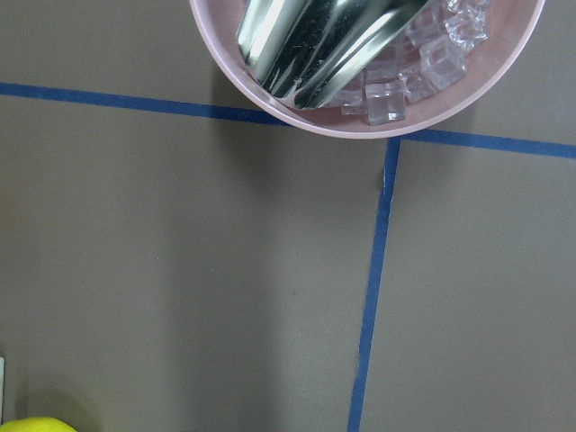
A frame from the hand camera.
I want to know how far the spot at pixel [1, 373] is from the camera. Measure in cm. about 36.4 cm
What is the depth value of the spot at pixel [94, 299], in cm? about 35.5 cm
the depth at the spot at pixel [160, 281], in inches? about 13.8 in
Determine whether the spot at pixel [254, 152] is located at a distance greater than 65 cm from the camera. no
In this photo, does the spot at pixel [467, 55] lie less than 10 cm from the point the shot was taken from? no
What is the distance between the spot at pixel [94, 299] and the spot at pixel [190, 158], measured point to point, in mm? about 146 mm
